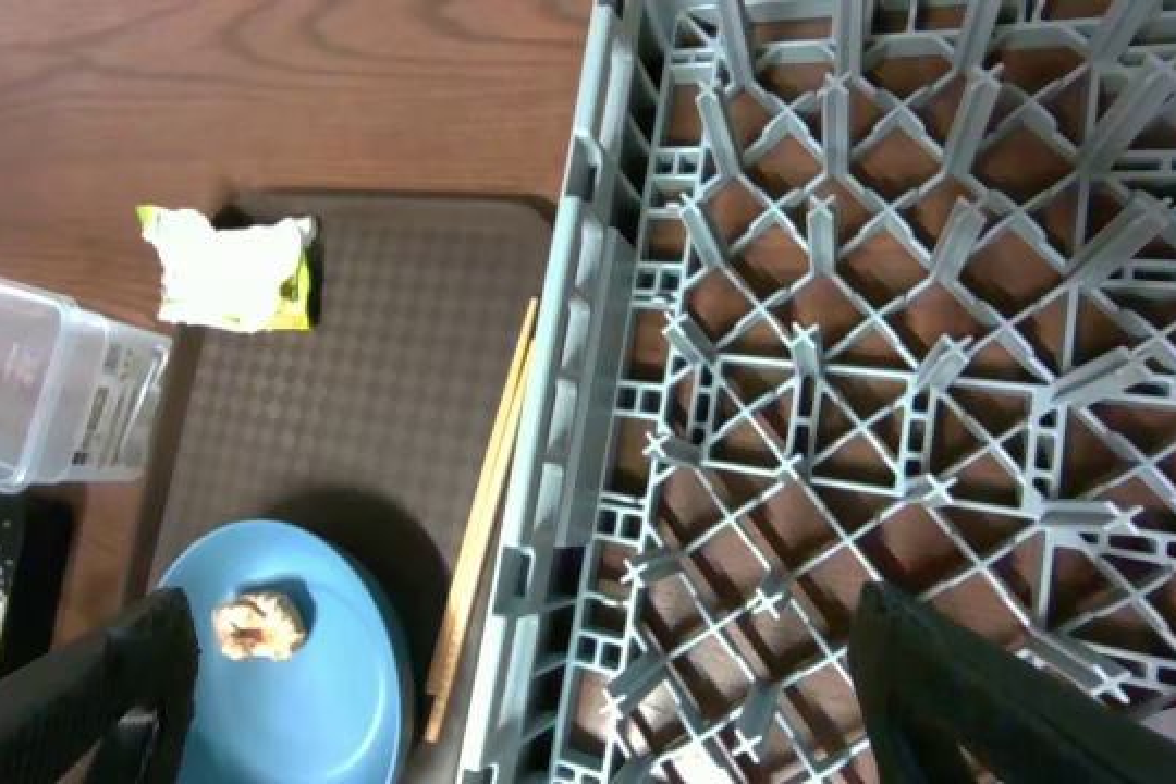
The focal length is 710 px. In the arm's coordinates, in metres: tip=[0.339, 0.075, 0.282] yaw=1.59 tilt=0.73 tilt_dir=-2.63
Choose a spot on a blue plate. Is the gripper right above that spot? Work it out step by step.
Blue plate: at (301, 719)
Going straight down, the gripper lands at: (755, 562)
Offset right in the image: about -0.280 m
Offset up in the image: about -0.104 m
Image right, in the arm's axes = (cos(yaw), sin(yaw)) = (cos(1.59), sin(1.59)) = (-0.019, 1.000)
Image up, in the arm's axes = (-sin(yaw), cos(yaw)) = (-1.000, -0.019)
Move = offset right * image right + offset up * image up = -0.280 * (-0.019, 1.000) + (-0.104) * (-1.000, -0.019) = (0.109, -0.278) m
Goal = tip + move = (0.339, 0.075) + (0.109, -0.278) = (0.448, -0.203) m
Length of the move = sqrt(0.109^2 + (-0.278)^2) = 0.299 m
Lined up (within 0.02 m)? 0.299 >= 0.02, so no
